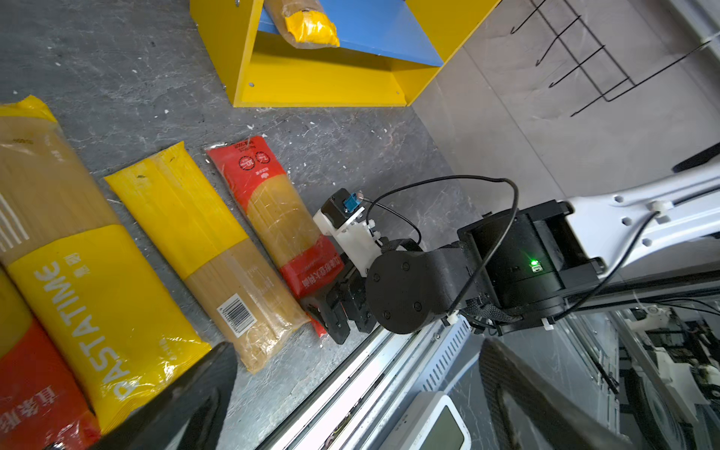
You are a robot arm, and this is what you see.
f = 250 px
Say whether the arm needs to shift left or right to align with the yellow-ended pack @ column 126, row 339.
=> Left
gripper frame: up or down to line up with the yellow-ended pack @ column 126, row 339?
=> Down
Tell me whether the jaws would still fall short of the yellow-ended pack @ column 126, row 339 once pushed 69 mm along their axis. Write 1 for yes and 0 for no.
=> 1
